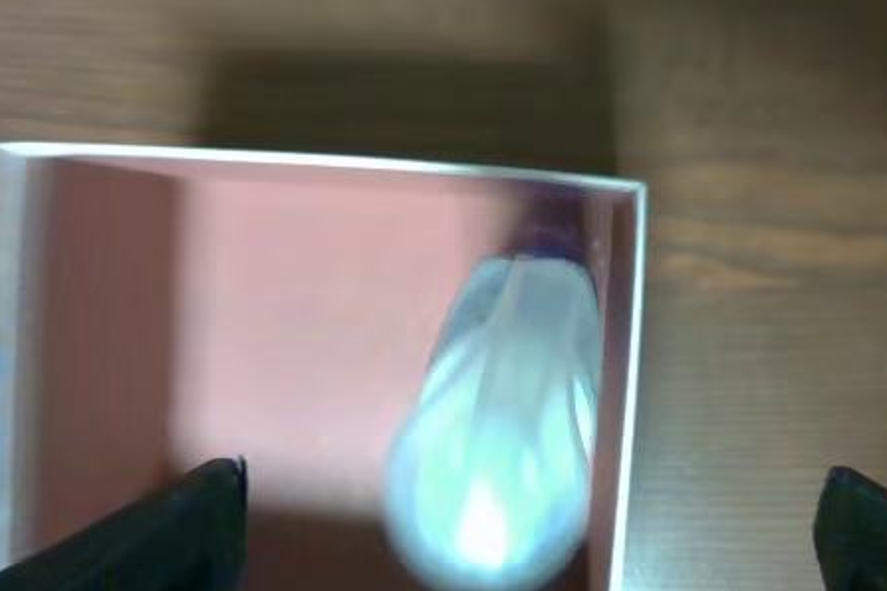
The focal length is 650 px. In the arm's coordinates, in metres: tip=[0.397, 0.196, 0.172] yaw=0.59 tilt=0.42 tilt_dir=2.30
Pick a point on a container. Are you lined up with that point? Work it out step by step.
Container: at (219, 286)
Going straight down, the gripper lands at: (531, 489)
Error right in the image ≈ -0.147 m
Error up in the image ≈ 0.031 m
Image right, in the arm's axes = (cos(yaw), sin(yaw)) = (cos(0.59), sin(0.59)) = (0.831, 0.556)
Image up, in the arm's axes = (-sin(yaw), cos(yaw)) = (-0.556, 0.831)
Move = error right · image right + error up · image up = -0.147 · (0.831, 0.556) + 0.031 · (-0.556, 0.831) = (-0.139, -0.056) m
Target = tip + move = (0.397, 0.196) + (-0.139, -0.056) = (0.258, 0.140) m
Length of the move = √((-0.139)² + (-0.056)²) = 0.150 m
Lined up (within 0.02 m)? 0.150 ≥ 0.02, so no
